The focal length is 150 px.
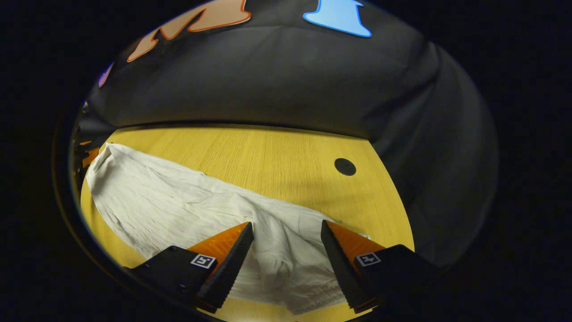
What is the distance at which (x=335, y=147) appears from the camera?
13.24 inches

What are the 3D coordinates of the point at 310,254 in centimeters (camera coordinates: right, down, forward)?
(3.0, 13.0, 14.7)

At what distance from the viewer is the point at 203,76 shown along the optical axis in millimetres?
190

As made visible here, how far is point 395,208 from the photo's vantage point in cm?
22.6

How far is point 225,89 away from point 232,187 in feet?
0.71

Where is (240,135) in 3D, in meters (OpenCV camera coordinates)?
(-0.104, -0.073, 0.304)

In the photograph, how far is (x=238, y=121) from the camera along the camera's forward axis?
1.061ft

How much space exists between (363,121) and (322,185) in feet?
0.82

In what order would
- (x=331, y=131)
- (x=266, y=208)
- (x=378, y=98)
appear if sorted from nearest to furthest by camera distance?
(x=266, y=208) → (x=378, y=98) → (x=331, y=131)

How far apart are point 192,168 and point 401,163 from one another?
64.7cm

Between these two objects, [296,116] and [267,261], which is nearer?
[267,261]

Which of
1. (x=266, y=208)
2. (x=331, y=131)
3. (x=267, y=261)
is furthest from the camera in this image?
(x=331, y=131)

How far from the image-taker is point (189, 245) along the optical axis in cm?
12.3

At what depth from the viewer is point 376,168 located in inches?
12.24

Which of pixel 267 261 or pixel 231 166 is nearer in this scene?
pixel 267 261

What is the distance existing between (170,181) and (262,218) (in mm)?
170

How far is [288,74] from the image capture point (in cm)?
22.0

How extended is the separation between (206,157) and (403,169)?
63.3cm

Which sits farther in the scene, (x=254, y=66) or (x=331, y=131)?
(x=331, y=131)

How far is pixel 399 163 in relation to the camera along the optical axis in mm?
428

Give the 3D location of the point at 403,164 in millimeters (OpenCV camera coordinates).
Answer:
(448, -1, 417)

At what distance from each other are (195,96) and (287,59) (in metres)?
0.21

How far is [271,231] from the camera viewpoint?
0.16 meters
